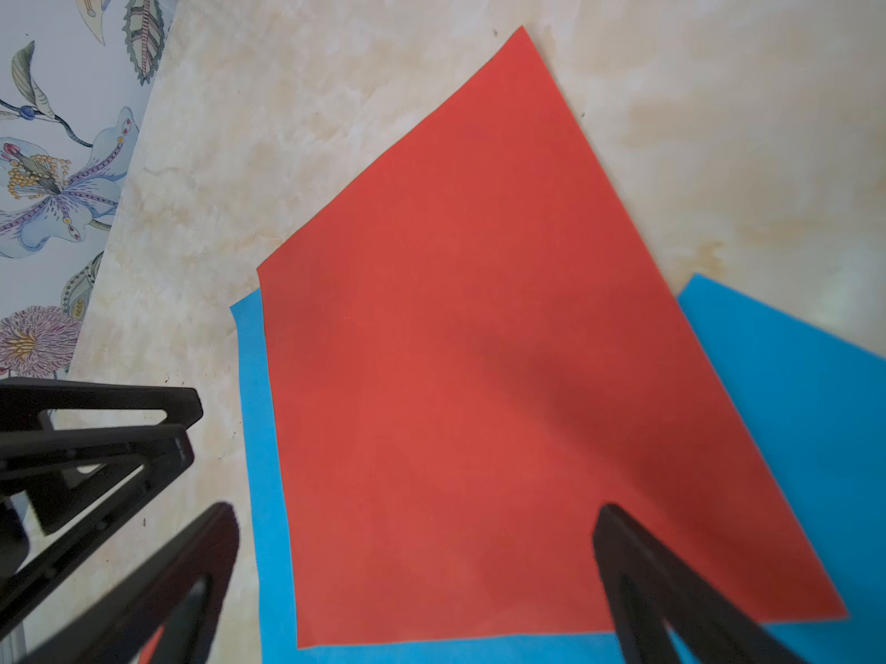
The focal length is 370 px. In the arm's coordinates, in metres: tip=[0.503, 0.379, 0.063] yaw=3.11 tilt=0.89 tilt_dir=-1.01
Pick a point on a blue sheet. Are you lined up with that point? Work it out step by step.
Blue sheet: at (854, 425)
Spot straight below the gripper: (490, 503)
Error right in the picture ≈ 0.091 m
Error up in the picture ≈ 0.027 m
Picture right, in the arm's axes = (cos(yaw), sin(yaw)) = (cos(3.11), sin(3.11)) = (-1.000, 0.032)
Picture up, in the arm's axes = (-sin(yaw), cos(yaw)) = (-0.032, -1.000)
Move = error right · picture right + error up · picture up = 0.091 · (-1.000, 0.032) + 0.027 · (-0.032, -1.000) = (-0.092, -0.024) m
Target = tip + move = (0.503, 0.379) + (-0.092, -0.024) = (0.411, 0.355) m
Distance to move = √((-0.092)² + (-0.024)²) = 0.095 m
Lined up (within 0.02 m)? 0.095 ≥ 0.02, so no
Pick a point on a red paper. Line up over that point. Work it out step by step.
Red paper: at (495, 383)
Spot straight below the gripper: (490, 503)
Error right in the picture ≈ 0.004 m
Error up in the picture ≈ 0.039 m
Picture right, in the arm's axes = (cos(yaw), sin(yaw)) = (cos(3.11), sin(3.11)) = (-1.000, 0.032)
Picture up, in the arm's axes = (-sin(yaw), cos(yaw)) = (-0.032, -1.000)
Move = error right · picture right + error up · picture up = 0.004 · (-1.000, 0.032) + 0.039 · (-0.032, -1.000) = (-0.005, -0.039) m
Target = tip + move = (0.503, 0.379) + (-0.005, -0.039) = (0.498, 0.340) m
Distance to move = √((-0.005)² + (-0.039)²) = 0.039 m
Lined up already (within 0.02 m)? 0.039 ≥ 0.02, so no
